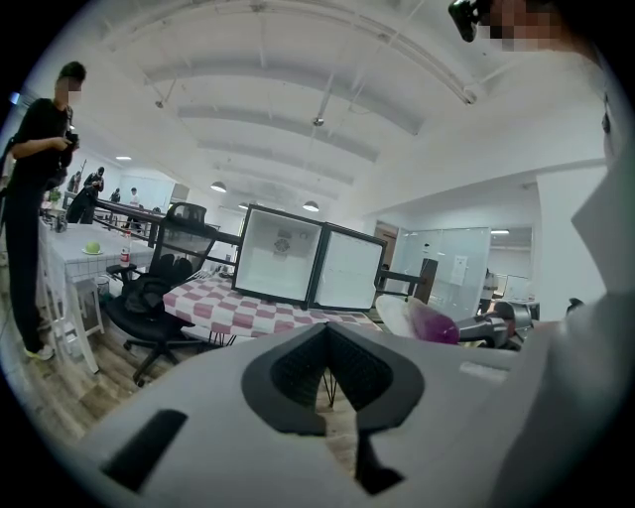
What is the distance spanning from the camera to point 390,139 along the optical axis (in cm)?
257.1

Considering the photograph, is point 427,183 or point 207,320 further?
point 427,183

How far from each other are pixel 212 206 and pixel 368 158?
519.0 cm

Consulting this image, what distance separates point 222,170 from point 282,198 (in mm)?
2323

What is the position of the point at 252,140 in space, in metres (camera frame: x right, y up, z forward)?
(-1.829, 3.019, 3.254)

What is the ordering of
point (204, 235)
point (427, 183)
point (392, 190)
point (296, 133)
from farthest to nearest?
point (296, 133) > point (392, 190) > point (427, 183) > point (204, 235)

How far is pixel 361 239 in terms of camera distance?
838mm

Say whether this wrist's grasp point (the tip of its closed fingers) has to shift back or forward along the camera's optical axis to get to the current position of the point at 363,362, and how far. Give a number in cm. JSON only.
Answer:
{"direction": "back", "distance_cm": 4.0}

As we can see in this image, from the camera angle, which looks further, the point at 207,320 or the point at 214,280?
the point at 214,280

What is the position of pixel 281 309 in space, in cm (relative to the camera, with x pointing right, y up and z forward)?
(-20.8, -29.5, 74.5)

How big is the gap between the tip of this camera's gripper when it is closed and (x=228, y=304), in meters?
0.700

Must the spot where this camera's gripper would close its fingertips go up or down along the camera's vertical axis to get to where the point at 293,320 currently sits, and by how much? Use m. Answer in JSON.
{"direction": "down", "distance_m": 0.261}

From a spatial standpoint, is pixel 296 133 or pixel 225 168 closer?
pixel 296 133

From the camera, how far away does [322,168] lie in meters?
4.067

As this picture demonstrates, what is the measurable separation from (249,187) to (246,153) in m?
1.277

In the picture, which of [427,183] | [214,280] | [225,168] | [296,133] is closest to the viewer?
[214,280]

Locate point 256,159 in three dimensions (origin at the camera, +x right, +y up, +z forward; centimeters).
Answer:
(-189.1, 275.8, 378.8)

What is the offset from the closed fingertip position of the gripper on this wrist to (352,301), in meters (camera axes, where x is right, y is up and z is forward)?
(0.176, -0.227, 0.727)

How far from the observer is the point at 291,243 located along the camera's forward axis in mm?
989

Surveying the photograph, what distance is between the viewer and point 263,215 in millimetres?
770

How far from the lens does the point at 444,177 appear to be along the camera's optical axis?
1542 mm

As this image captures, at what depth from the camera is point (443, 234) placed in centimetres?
326.9

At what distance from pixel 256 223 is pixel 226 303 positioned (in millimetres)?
474

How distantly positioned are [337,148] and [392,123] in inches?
59.56

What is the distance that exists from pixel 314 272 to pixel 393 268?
4.049 meters

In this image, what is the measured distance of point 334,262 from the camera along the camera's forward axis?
31.47 inches

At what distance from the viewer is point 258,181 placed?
15.308 ft
